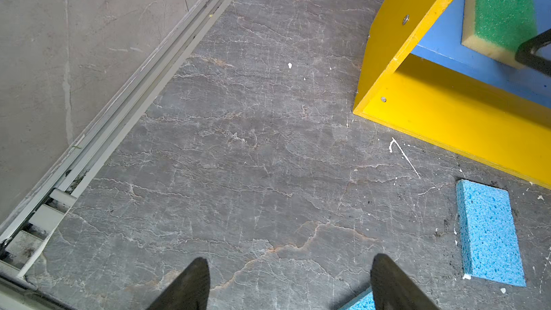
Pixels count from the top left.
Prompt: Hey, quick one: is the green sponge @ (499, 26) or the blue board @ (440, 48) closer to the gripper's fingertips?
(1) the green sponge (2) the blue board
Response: (2)

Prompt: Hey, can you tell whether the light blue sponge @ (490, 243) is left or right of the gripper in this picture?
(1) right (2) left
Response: (1)

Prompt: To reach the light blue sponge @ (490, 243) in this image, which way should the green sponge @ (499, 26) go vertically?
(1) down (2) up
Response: (1)

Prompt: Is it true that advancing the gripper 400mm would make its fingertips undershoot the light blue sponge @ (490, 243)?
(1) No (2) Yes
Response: (1)

